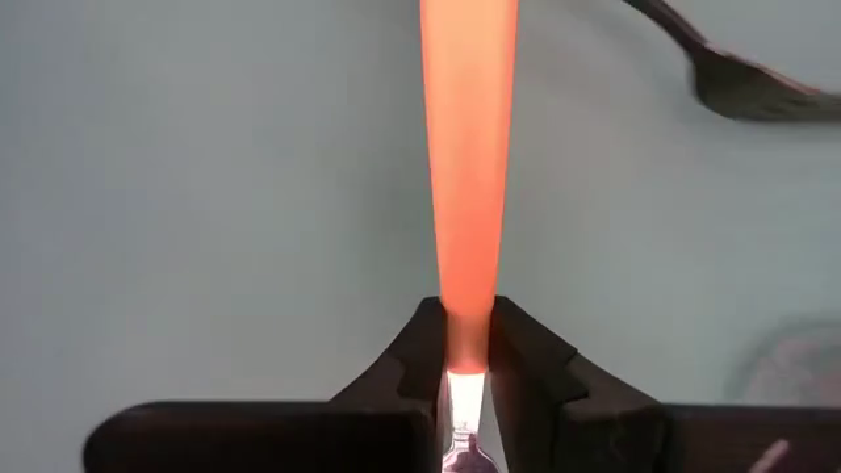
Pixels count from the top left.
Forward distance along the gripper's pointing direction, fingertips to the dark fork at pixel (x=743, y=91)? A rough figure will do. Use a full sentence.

The along-axis distance from the fingertips to the dark fork at pixel (x=743, y=91) works out to 0.04 metres.

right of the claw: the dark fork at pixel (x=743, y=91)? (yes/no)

yes

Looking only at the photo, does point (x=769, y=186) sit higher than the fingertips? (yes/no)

Yes.

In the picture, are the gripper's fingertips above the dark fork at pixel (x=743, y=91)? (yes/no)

No.

